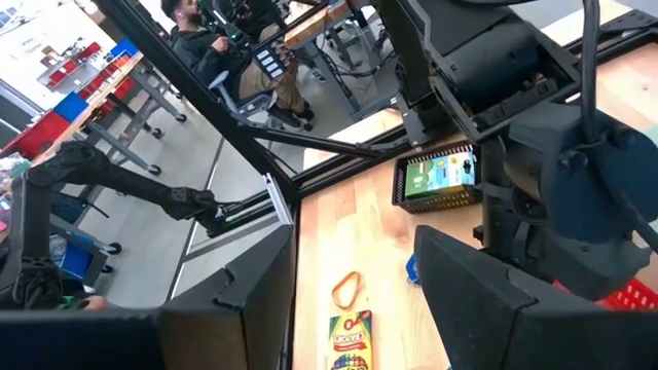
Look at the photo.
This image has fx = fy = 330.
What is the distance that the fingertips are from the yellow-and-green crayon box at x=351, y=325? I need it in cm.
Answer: 44.6 cm
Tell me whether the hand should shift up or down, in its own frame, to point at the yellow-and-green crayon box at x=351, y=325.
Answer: down
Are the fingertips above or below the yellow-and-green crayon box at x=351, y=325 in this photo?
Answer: above
